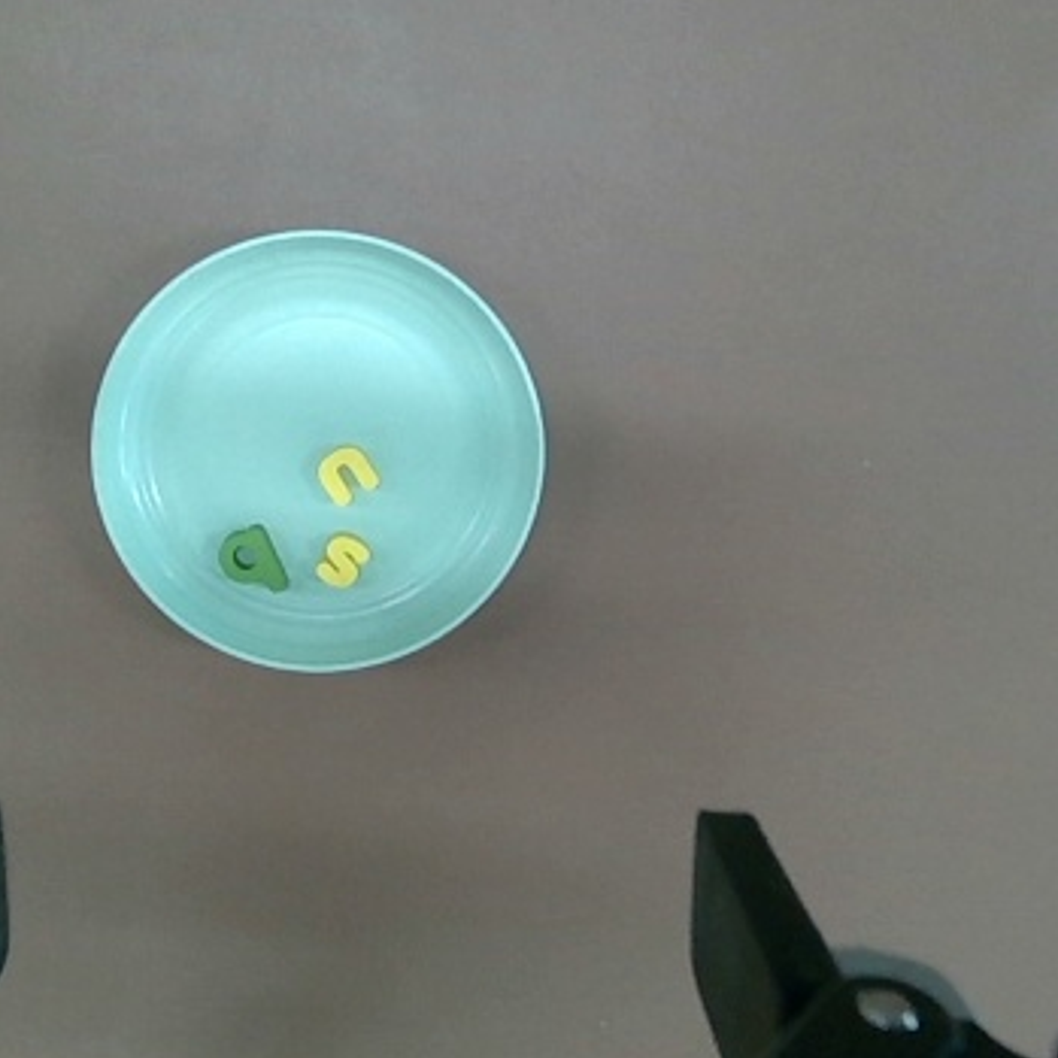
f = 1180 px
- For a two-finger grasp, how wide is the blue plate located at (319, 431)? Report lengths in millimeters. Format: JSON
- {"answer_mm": 198}
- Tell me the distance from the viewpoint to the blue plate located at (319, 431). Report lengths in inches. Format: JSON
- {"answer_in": 21.1}
